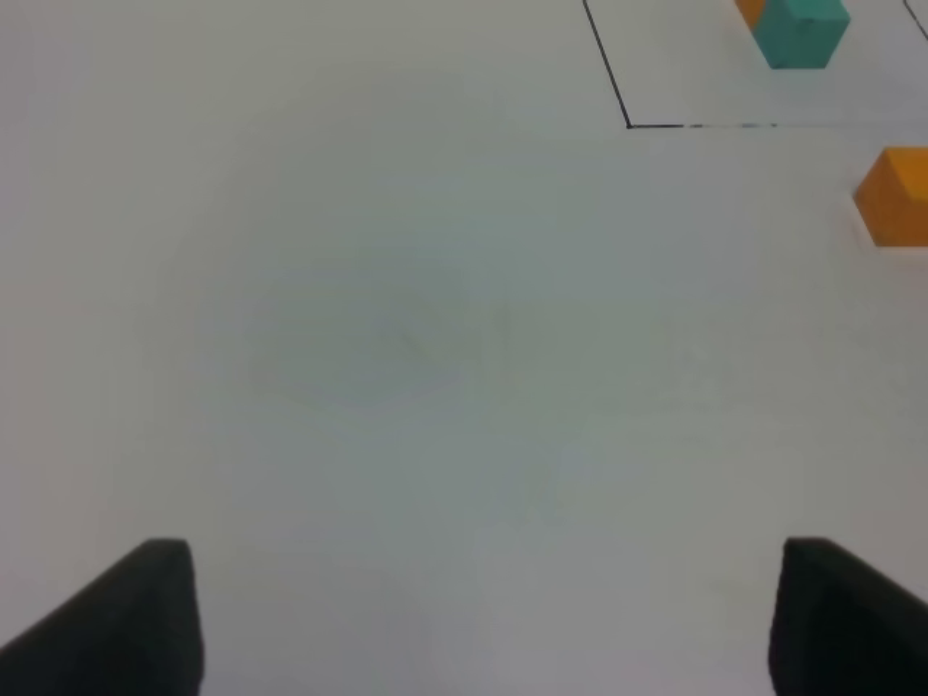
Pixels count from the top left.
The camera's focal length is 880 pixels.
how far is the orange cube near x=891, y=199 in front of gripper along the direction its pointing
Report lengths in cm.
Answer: 37.3
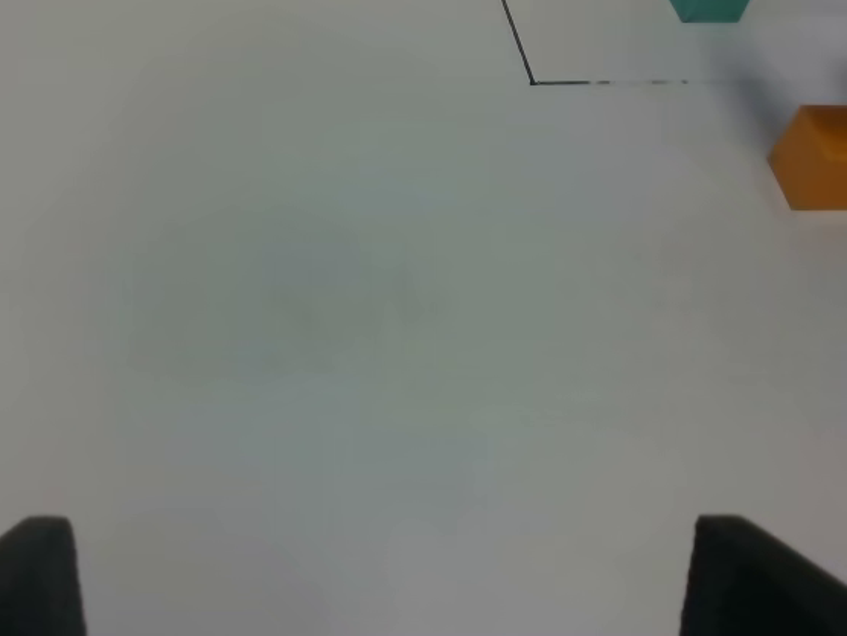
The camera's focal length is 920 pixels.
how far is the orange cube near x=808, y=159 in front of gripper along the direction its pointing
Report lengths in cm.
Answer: 37.2
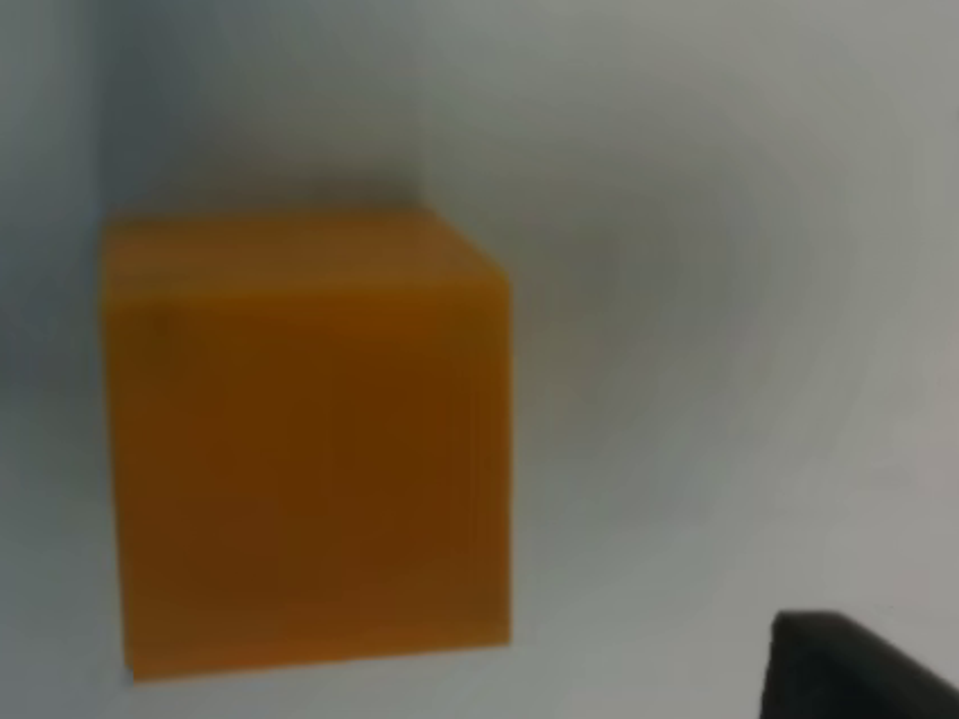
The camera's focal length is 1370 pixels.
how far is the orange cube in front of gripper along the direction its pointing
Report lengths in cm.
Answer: 2.3
